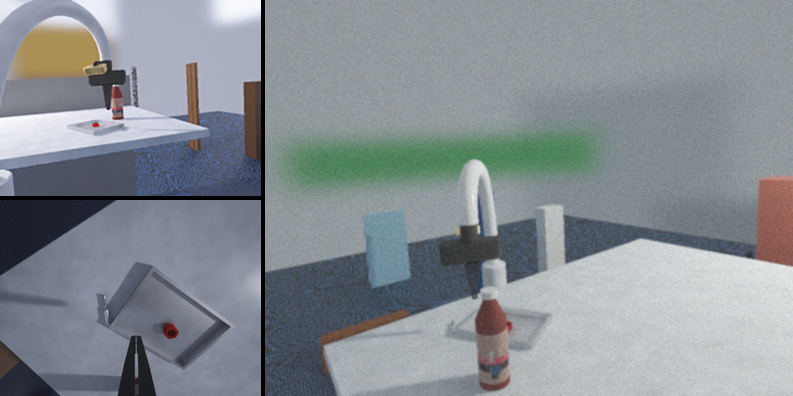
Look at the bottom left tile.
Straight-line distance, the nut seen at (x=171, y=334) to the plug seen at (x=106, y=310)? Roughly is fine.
Approximately 0.15m

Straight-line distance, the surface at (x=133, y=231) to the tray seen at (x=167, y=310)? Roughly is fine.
Approximately 0.16m

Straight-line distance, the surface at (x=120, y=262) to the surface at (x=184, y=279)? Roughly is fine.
Approximately 0.12m

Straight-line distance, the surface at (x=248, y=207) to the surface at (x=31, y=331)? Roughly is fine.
Approximately 0.46m

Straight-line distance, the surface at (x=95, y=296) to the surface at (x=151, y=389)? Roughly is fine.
Approximately 0.18m

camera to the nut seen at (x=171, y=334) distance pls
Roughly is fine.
Approximately 0.24m

